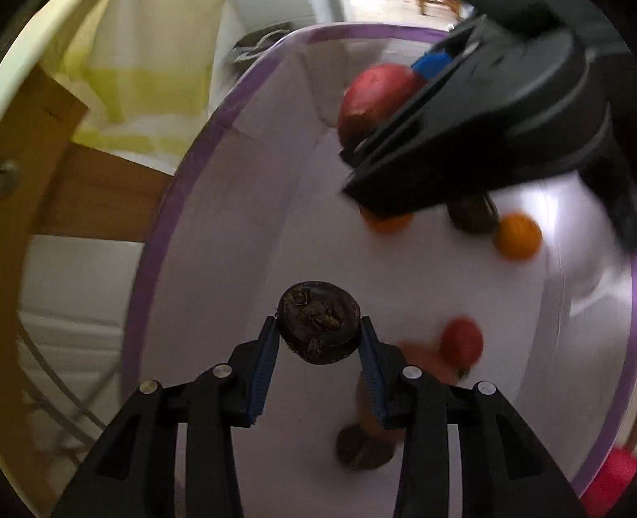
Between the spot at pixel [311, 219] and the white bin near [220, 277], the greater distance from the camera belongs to the spot at pixel [311, 219].
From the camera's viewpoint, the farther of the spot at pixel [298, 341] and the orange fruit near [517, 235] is the orange fruit near [517, 235].
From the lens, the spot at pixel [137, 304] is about 0.09 metres away.
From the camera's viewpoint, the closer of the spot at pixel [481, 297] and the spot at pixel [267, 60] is the spot at pixel [267, 60].
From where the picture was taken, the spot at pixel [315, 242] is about 0.19 metres away.
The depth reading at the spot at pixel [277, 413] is 0.16 metres.
